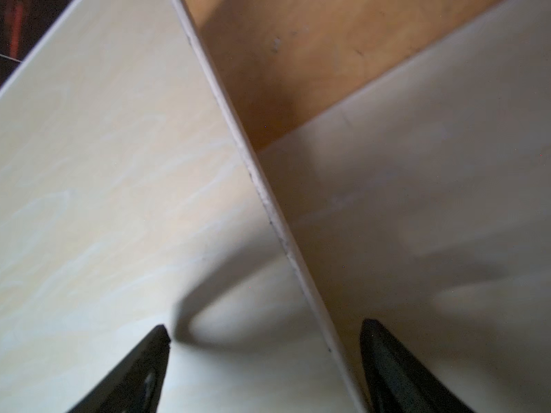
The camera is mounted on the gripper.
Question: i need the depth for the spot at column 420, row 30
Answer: Around 11.6 centimetres.

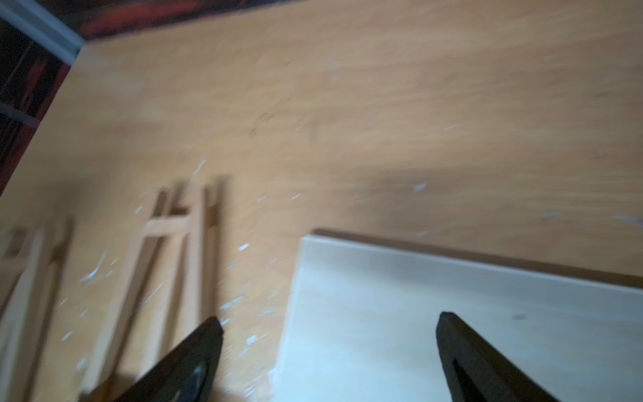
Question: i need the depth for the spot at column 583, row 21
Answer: Around 24.9 centimetres.

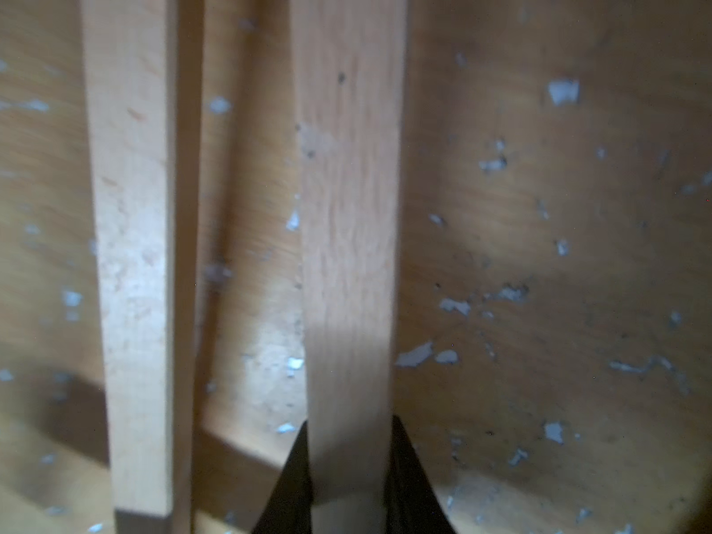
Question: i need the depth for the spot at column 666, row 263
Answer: Around 8.5 centimetres.

